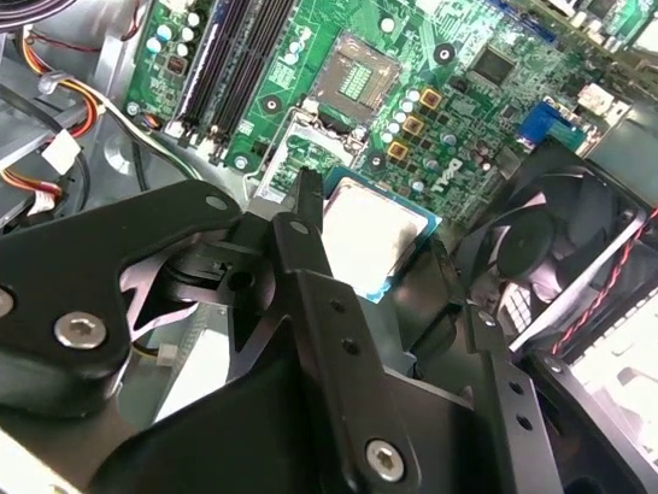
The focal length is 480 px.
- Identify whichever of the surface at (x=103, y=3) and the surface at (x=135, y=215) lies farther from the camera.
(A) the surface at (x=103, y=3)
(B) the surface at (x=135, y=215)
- (A) the surface at (x=103, y=3)
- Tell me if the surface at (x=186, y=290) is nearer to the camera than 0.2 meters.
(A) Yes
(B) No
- (A) Yes
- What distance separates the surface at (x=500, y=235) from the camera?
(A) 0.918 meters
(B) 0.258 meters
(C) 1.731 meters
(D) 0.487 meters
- (B) 0.258 meters
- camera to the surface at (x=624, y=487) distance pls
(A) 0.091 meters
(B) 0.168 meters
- (A) 0.091 meters
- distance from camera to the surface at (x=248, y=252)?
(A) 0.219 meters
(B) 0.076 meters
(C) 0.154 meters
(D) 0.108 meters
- (D) 0.108 meters
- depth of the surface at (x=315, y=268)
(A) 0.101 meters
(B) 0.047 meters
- (A) 0.101 meters
